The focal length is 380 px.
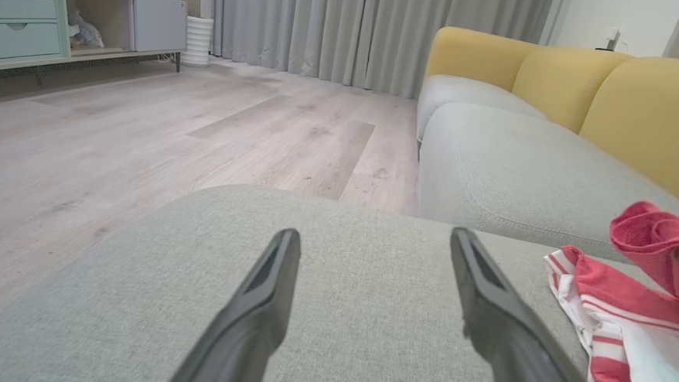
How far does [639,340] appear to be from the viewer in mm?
221

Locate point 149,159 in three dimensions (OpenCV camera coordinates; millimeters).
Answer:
(-660, -108, 1379)

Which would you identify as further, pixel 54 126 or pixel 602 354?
pixel 54 126

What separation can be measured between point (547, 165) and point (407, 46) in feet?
9.927

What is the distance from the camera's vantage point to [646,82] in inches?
44.07

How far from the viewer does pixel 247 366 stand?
0.069m

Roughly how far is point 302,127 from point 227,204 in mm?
1684

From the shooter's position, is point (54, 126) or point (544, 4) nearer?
point (54, 126)

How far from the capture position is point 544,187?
648mm

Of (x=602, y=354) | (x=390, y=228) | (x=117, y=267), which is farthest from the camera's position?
(x=390, y=228)

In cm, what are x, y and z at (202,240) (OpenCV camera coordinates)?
(-11.8, 4.3, 33.6)

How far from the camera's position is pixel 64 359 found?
0.696ft

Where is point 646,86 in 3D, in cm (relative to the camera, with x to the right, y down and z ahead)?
(97.3, -33.4, 111.0)

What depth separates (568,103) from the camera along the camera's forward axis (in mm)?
1607

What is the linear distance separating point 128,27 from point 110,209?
5.537 ft

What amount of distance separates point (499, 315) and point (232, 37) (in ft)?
13.457

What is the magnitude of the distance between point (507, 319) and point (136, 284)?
10.79 inches

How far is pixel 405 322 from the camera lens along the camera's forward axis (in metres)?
0.257

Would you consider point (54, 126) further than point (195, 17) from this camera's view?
No

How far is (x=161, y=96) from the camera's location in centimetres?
218.0

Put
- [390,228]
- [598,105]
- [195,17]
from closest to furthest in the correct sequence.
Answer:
[390,228] → [598,105] → [195,17]

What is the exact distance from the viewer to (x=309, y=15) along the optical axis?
11.688 ft

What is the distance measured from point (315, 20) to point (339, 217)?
139.49 inches
